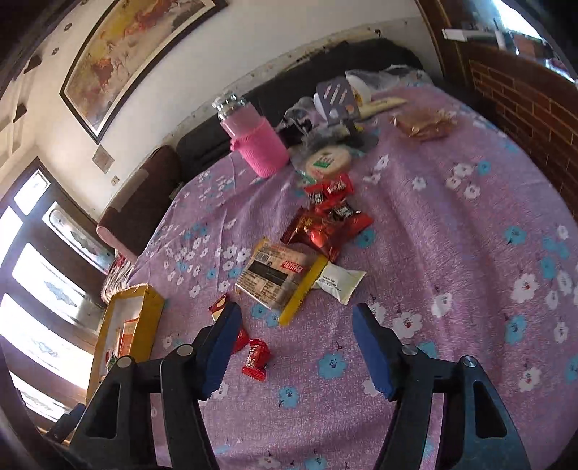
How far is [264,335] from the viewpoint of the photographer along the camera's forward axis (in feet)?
0.709

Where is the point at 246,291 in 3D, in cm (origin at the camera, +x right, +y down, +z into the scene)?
(-5.4, 4.8, 23.9)

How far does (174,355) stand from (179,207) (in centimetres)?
65.1

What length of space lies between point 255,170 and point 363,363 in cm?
37.8

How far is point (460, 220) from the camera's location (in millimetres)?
169

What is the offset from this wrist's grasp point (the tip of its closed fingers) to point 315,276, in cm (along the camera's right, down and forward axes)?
(1.9, -0.9, 9.2)

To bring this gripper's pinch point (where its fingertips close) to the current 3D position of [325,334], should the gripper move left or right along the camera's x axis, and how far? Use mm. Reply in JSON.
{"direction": "right", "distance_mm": 26}

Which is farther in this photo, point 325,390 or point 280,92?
point 280,92

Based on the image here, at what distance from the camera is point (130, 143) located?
1.565 m

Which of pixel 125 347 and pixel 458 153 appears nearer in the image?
pixel 458 153

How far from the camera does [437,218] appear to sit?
17.7 cm

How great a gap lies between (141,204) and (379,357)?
1.698 m

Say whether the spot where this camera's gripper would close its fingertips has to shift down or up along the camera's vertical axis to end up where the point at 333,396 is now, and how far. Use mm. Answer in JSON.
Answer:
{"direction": "down", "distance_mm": 82}

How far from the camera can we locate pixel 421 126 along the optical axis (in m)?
0.241

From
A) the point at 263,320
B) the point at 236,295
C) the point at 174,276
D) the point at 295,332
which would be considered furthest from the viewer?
the point at 174,276

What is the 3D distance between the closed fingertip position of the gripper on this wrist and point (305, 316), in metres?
0.085

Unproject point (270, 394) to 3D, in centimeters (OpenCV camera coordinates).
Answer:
(-2.3, 13.5, 17.3)

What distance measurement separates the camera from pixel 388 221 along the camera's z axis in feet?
0.716

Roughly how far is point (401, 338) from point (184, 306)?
0.305 metres

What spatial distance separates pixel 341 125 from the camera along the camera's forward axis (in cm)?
34.8

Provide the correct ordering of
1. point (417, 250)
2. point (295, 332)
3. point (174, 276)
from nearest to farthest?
point (417, 250), point (295, 332), point (174, 276)

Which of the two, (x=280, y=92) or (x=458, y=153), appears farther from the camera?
(x=280, y=92)

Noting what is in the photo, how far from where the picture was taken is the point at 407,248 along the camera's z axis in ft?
0.626

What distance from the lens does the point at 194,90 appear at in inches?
49.73

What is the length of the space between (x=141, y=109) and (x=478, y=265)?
2.267 meters

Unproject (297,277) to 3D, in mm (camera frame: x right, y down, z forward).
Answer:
(2, 28, 219)

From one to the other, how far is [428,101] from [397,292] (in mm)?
384
